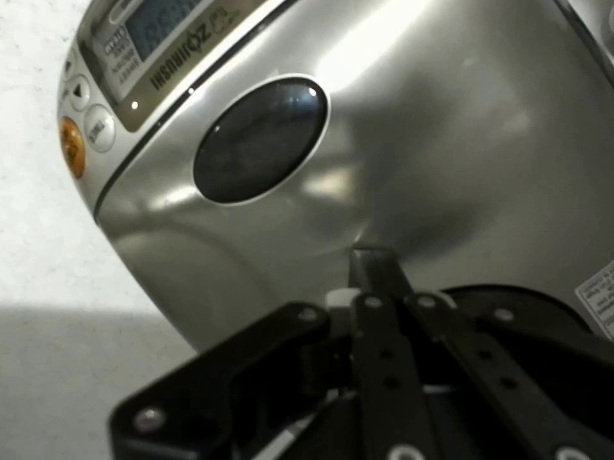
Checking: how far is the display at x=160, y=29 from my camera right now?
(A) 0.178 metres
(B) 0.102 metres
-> (A)
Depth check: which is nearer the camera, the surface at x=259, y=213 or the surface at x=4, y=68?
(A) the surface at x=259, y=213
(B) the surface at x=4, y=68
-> (A)
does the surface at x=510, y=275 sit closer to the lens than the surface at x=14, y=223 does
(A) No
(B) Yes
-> (B)
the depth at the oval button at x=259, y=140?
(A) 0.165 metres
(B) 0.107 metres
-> (A)
